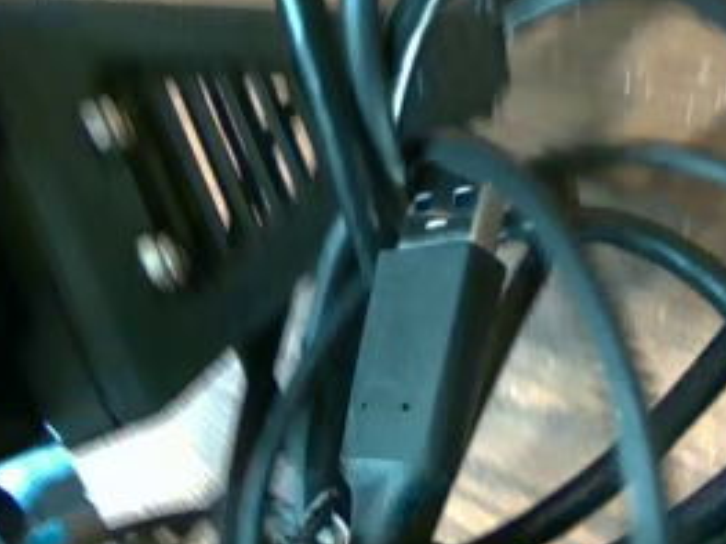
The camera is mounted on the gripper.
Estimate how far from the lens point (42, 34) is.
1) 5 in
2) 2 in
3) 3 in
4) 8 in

1

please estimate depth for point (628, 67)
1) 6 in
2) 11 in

1

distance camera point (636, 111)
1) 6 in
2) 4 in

1

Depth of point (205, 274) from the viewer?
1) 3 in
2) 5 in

2

